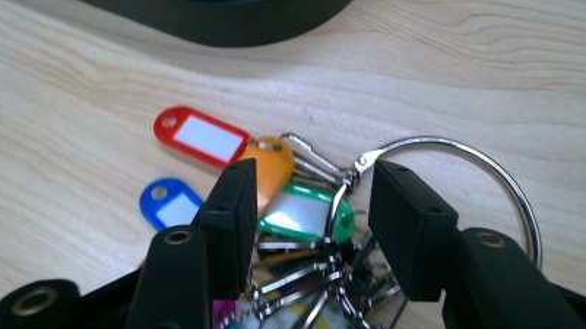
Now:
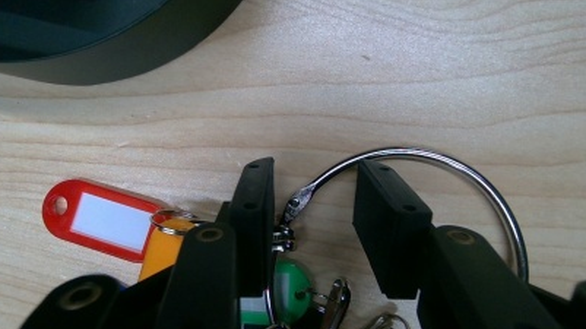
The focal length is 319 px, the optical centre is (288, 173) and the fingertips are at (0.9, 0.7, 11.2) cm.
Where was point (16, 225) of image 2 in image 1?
[126, 133]
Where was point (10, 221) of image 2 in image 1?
[122, 129]
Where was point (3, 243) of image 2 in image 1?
[110, 145]
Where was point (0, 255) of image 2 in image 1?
[104, 154]
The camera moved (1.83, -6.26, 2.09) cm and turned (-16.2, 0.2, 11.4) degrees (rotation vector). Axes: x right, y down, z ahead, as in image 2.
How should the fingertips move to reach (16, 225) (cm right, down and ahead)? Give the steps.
In image 1: (126, 133)
Lens distortion: small
Without the rotation = (126, 133) rotated by (16.2, -0.2, -11.4) degrees = (100, 73)
Disparity in y = 73 − 225 = -152 px
Pixels from centre = 73 − 173 = -100 px
Depth = (focal length × move down − pixels from centre × move ahead) ÷ disparity = (319 × (-6.26) − (-100) × 2.09) ÷ (-152) = (-1996.94 − (-209)) ÷ (-152) = -1787.94 ÷ (-152) = 11.8 cm
Right of the camera ≈ -10.2 cm
Down from the camera ≈ 2.0 cm
Offset = (right, down, depth) − fingertips = (-10.2, 2.0, 11.8) − (0.9, 0.7, 11.2) = (-11.1, 1.3, 0.6) cm
Would closing now pinch that exact spot? no
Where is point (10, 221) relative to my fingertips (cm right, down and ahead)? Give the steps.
In image 1: (122, 129)
Lens distortion: small
Without the rotation = (122, 129) rotated by (16.2, -0.2, -11.4) degrees = (94, 69)
Disparity in y = 69 − 221 = -152 px
Pixels from centre = 69 − 173 = -104 px
Depth = (focal length × move down − pixels from centre × move ahead) ÷ disparity = (319 × (-6.26) − (-104) × 2.09) ÷ (-152) = (-1996.94 − (-217.36)) ÷ (-152) = -1779.58 ÷ (-152) = 11.7 cm
Right of the camera = (x − centre x) × depth ÷ focal length = (10 − 288) × 11.7 ÷ 319 = -10.2 cm
Down from the camera = (y − centre y) × depth ÷ focal length = (221 − 173) × 11.7 ÷ 319 = 1.8 cm
Offset = (right, down, depth) − fingertips = (-10.2, 1.8, 11.7) − (0.9, 0.7, 11.2) = (-11.1, 1.1, 0.5) cm
Would closing now pinch that exact spot? no
